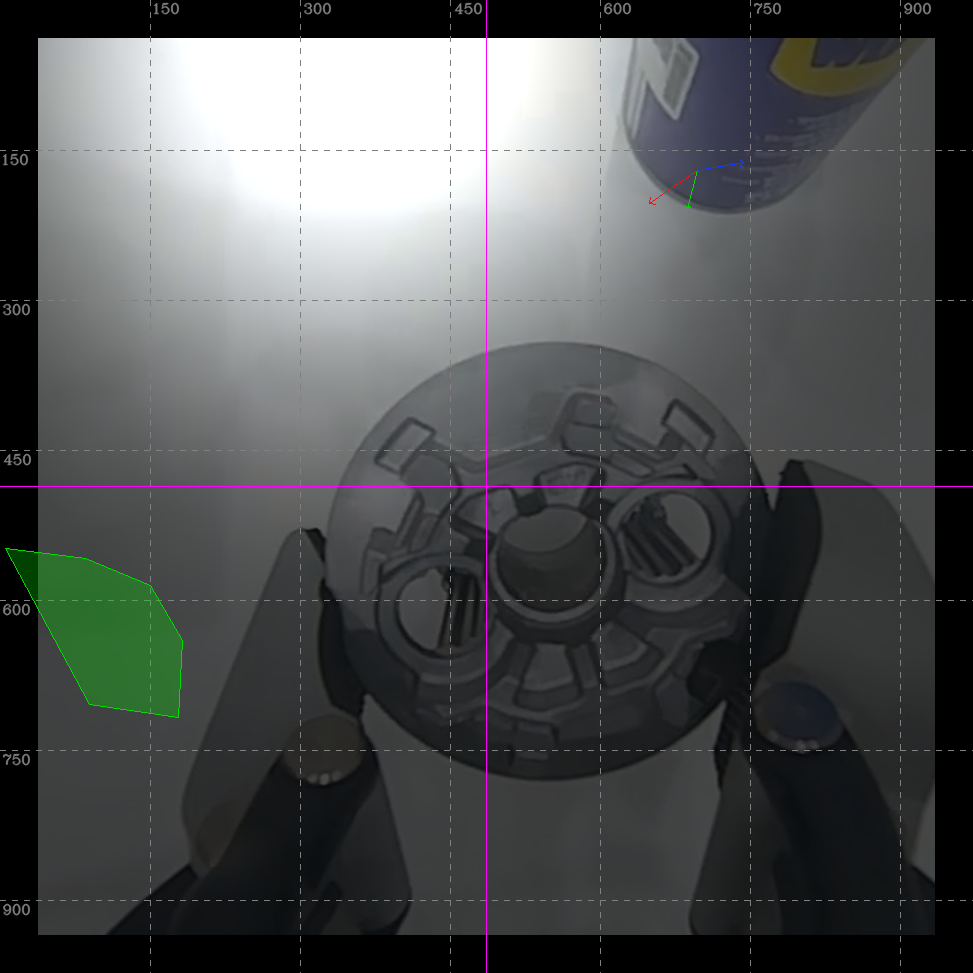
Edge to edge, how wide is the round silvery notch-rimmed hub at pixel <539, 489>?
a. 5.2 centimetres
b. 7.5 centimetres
a
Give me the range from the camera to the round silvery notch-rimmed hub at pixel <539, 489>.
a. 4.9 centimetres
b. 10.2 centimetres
b
